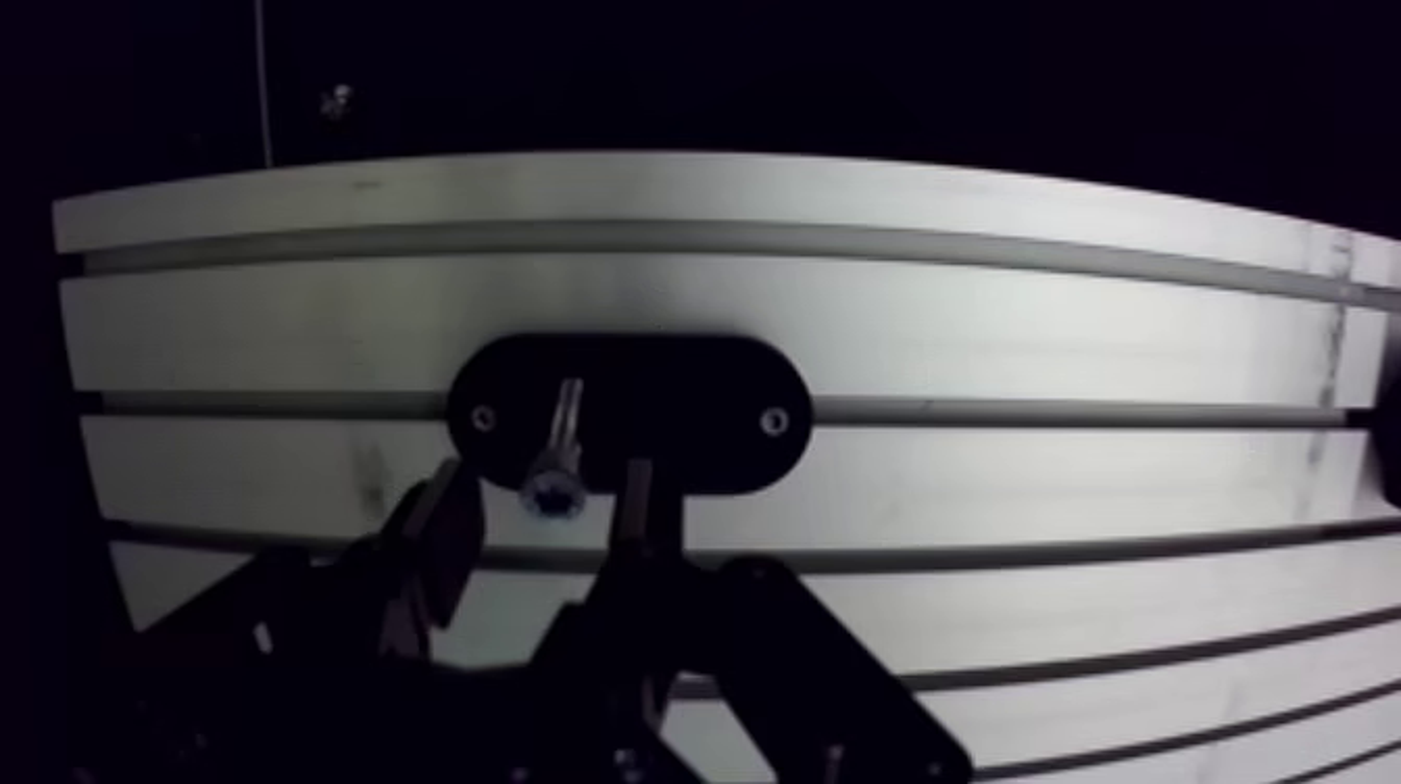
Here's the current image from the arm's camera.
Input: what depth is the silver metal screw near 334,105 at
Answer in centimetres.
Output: 20.6
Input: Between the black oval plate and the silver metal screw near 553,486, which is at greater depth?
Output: black oval plate
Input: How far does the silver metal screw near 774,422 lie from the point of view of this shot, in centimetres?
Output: 22.5
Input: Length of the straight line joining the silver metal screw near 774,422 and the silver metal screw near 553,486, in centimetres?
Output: 7.1
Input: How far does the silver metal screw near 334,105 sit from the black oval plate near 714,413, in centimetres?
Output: 14.5
